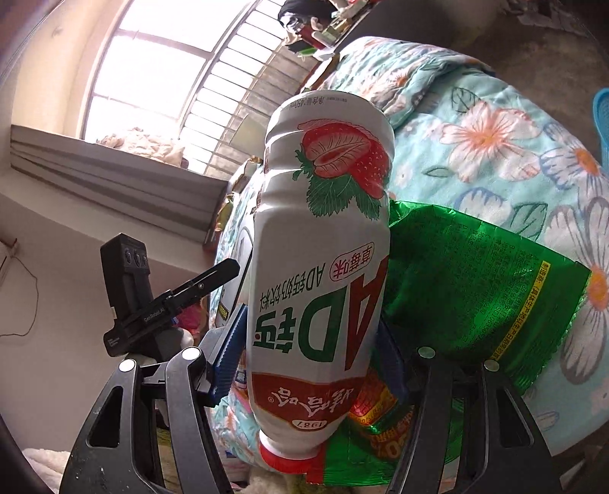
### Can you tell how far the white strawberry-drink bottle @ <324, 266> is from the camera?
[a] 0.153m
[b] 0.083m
b

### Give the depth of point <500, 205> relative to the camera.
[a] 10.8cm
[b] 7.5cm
a

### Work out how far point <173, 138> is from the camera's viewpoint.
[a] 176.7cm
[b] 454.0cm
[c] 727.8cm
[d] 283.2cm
a

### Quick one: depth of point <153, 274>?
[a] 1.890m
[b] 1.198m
b

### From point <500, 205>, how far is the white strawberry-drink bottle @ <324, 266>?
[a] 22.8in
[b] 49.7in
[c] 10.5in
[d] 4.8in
d

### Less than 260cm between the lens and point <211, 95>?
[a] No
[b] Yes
b

